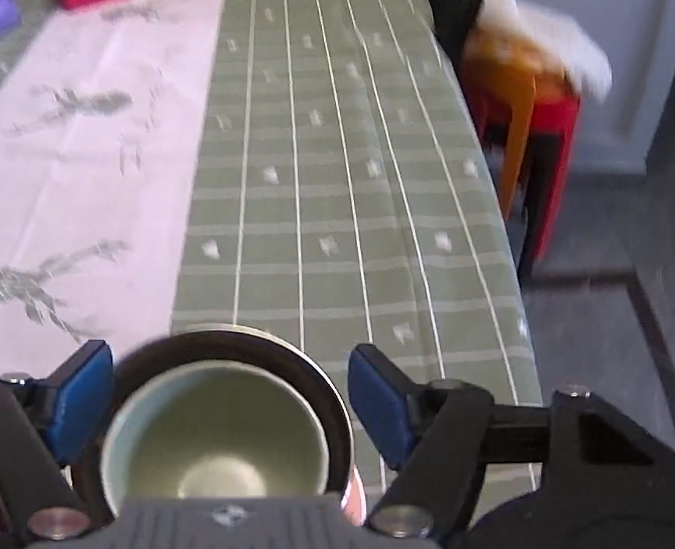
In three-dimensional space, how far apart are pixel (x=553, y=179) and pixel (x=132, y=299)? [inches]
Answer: Straight line: 42.1 in.
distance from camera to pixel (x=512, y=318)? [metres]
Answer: About 0.454 m.
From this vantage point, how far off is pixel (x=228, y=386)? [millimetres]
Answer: Estimated at 276 mm.
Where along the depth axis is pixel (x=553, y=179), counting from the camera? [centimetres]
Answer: Pixel (x=553, y=179) sits about 126.1 cm away.
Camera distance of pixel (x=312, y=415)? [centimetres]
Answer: It's 26.2 cm away.
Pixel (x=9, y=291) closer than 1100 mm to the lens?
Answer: yes
